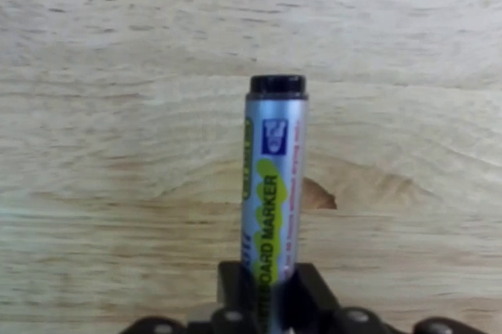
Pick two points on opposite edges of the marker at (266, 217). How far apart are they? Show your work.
True span: about 1.7 cm
Endpoints: (242, 216), (298, 219)
Apparent span = sqrt((298 - 242)^2 + (219 - 216)^2) = 56 px
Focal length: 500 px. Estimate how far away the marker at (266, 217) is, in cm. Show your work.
Distance = focal length * true span / apparent span = 500 * 1.7 / 56 = 15.2 cm
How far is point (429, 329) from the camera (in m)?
0.120
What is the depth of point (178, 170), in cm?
20.5
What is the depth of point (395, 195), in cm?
20.7
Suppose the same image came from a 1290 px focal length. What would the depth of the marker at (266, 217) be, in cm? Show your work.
Distance = focal length * true span / apparent span = 1290 * 1.7 / 56 = 39.2 cm
